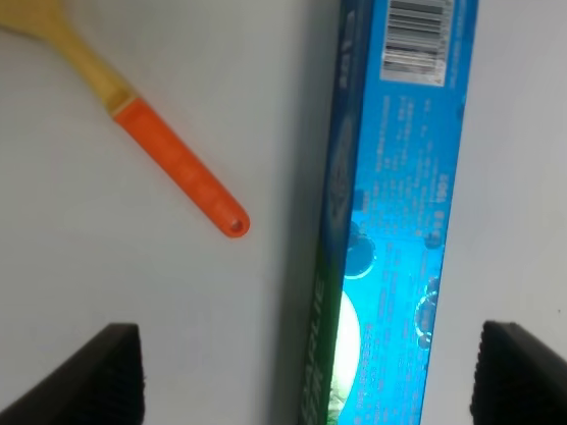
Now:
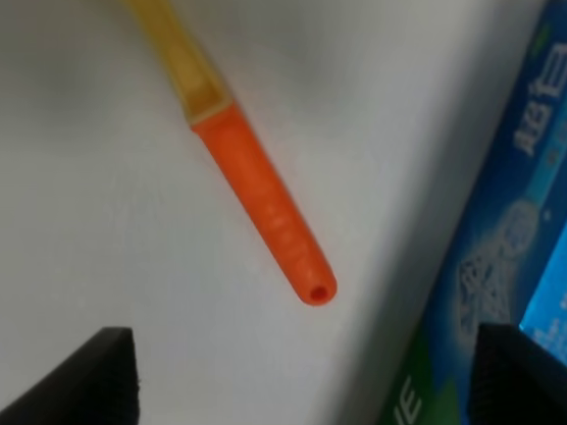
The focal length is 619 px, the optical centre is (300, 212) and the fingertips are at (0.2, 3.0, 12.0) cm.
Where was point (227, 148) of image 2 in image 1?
[142, 130]
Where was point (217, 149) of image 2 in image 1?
[135, 132]
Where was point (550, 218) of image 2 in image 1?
[356, 119]
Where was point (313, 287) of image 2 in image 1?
[231, 223]
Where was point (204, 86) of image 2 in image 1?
[117, 91]
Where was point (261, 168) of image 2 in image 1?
[170, 140]
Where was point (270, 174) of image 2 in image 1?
[177, 143]
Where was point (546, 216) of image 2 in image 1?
[354, 119]
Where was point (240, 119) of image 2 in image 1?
[145, 107]
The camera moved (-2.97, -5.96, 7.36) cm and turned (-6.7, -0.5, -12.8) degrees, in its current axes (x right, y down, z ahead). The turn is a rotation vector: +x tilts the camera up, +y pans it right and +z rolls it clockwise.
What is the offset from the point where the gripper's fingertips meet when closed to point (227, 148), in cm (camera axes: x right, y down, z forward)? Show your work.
Same point in image 1: (142, 130)
Lens distortion: small
With the camera's turn undone = (142, 130) rotated by (6.7, 0.5, 12.8) degrees = (174, 22)
Parallax in y = 22 - 148 = -126 px
Pixels from centre = 22 - 212 = -190 px
Depth = (focal length * move down - pixels from centre * move ahead) / parallax = (619 * (-5.96) - (-190) * 7.36) / (-126) = (-3689.24 - (-1398.4)) / (-126) = -2290.84 / (-126) = 18.2 cm
Right of the camera = (x - centre x) * depth / focal length = (227 - 300) * 18.2 / 619 = -2.1 cm
Down from the camera = (y - centre y) * depth / focal length = (148 - 212) * 18.2 / 619 = -1.9 cm
From the fingertips = (right, down, depth) - fingertips = (-2.1, -1.9, 18.2) - (0.2, 3.0, 12.0) = (-2.3, -4.9, 6.2) cm
Would closing now pinch that exact spot? no
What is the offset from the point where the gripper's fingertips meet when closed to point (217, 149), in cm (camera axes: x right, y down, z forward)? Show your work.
Same point in image 1: (135, 132)
Lens distortion: small
With the camera's turn undone = (135, 132) rotated by (6.7, 0.5, 12.8) degrees = (167, 23)
Parallax in y = 23 - 149 = -126 px
Pixels from centre = 23 - 212 = -189 px
Depth = (focal length * move down - pixels from centre * move ahead) / parallax = (619 * (-5.96) - (-189) * 7.36) / (-126) = (-3689.24 - (-1391.04)) / (-126) = -2298.2 / (-126) = 18.2 cm
Right of the camera = (x - centre x) * depth / focal length = (217 - 300) * 18.2 / 619 = -2.4 cm
Down from the camera = (y - centre y) * depth / focal length = (149 - 212) * 18.2 / 619 = -1.9 cm
From the fingertips = (right, down, depth) - fingertips = (-2.4, -1.9, 18.2) - (0.2, 3.0, 12.0) = (-2.6, -4.9, 6.2) cm
Would closing now pinch that exact spot? no
